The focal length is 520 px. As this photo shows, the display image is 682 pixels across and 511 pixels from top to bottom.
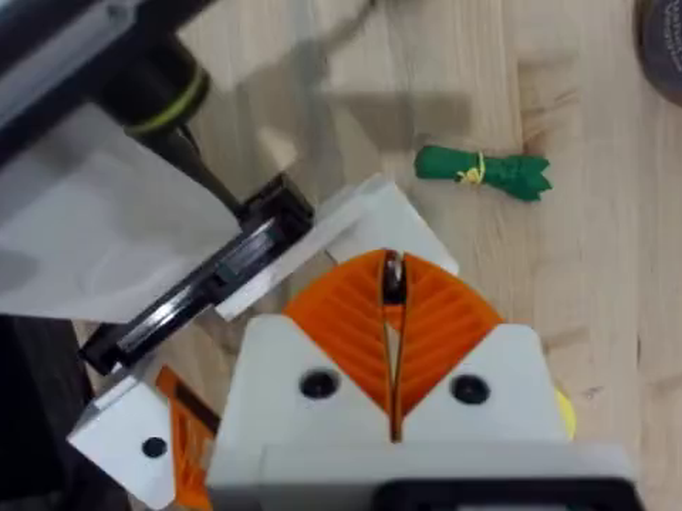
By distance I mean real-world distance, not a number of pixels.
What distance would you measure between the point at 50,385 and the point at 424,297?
1514mm

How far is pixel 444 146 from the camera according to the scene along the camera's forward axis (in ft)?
1.26

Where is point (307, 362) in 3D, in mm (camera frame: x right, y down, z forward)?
(-9, 28, 138)

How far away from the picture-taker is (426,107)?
37.6cm

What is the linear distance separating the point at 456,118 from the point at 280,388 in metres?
0.30

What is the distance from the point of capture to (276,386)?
13.2 cm

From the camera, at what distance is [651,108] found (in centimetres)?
38.1

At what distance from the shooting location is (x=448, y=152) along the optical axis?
0.37 m

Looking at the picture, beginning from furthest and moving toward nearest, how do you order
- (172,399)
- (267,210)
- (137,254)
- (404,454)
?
(172,399), (267,210), (137,254), (404,454)

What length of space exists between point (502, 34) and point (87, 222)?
1.074 ft

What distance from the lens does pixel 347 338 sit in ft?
0.50

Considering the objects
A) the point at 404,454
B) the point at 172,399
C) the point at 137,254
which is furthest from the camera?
the point at 172,399

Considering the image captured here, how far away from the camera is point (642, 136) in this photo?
1.267 ft

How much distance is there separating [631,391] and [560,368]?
0.07 m

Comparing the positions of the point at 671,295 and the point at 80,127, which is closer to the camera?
the point at 80,127

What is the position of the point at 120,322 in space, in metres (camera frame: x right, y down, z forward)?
(-0.078, 0.024, 0.192)

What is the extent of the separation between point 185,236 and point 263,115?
219 millimetres

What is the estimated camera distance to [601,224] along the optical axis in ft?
1.32

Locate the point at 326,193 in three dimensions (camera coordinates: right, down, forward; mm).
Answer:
(-11, -47, 391)

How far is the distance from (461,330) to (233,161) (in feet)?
0.90

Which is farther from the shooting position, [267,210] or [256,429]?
[267,210]

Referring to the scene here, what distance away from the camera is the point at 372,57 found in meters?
0.37

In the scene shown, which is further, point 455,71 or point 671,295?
point 671,295
